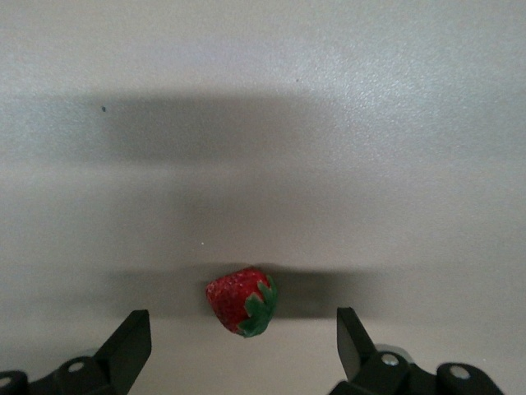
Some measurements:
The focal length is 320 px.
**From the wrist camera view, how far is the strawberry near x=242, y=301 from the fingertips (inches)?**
0.7 in

